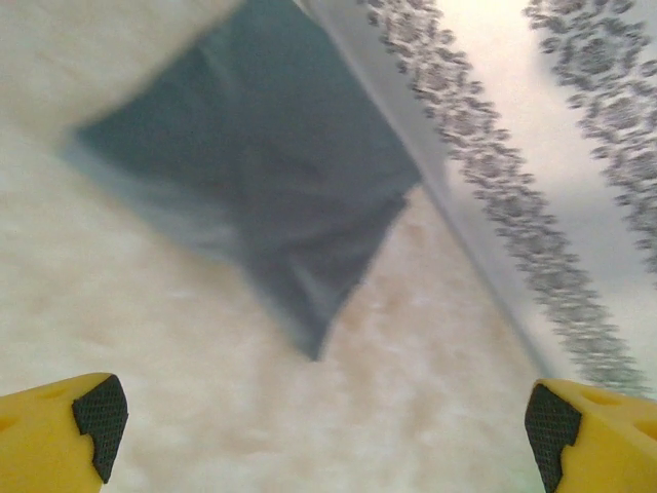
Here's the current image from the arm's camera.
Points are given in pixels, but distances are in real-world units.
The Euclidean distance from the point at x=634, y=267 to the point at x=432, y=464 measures 316 millimetres.
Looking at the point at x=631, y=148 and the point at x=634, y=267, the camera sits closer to the point at x=631, y=148.
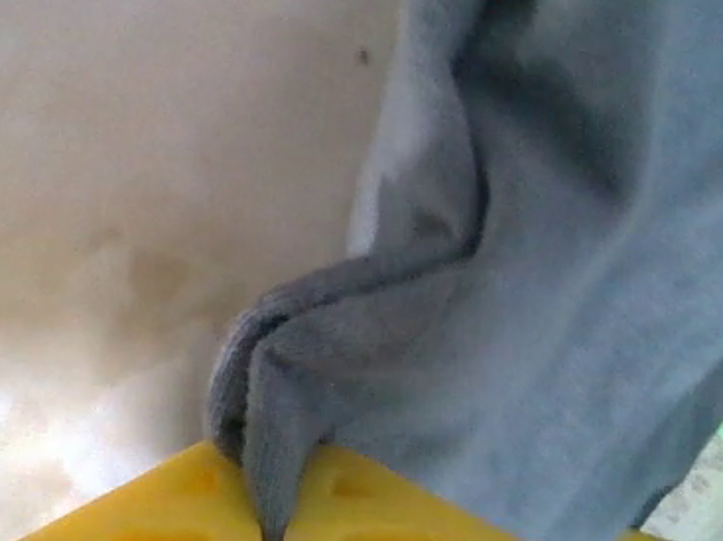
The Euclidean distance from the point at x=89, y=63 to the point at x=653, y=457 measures 215 millimetres.
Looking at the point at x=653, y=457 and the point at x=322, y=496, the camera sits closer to the point at x=322, y=496.
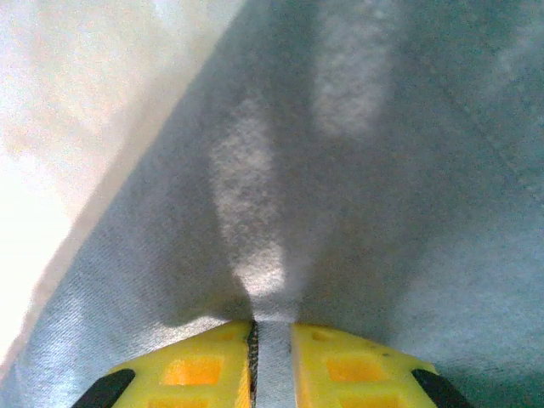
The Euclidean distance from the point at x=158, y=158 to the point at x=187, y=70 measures 19 millimetres.
